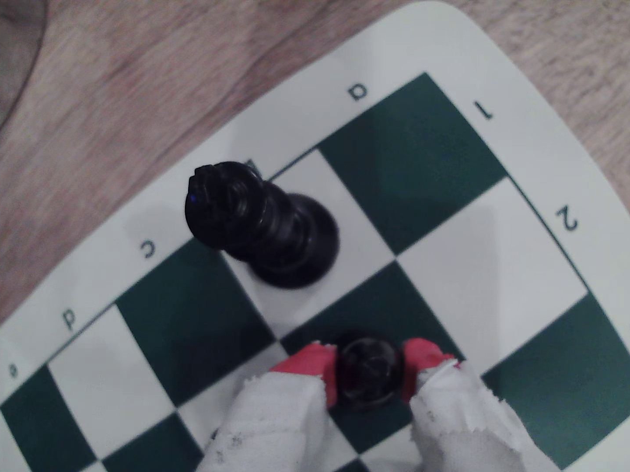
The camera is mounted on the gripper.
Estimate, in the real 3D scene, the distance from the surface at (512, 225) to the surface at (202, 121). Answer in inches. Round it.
4 inches
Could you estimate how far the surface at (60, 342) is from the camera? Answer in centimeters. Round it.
15 centimeters
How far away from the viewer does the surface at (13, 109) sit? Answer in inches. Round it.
7 inches
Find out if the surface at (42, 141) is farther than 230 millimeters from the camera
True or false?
False
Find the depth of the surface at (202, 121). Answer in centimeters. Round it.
15 centimeters
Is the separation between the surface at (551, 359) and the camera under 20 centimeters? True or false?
True
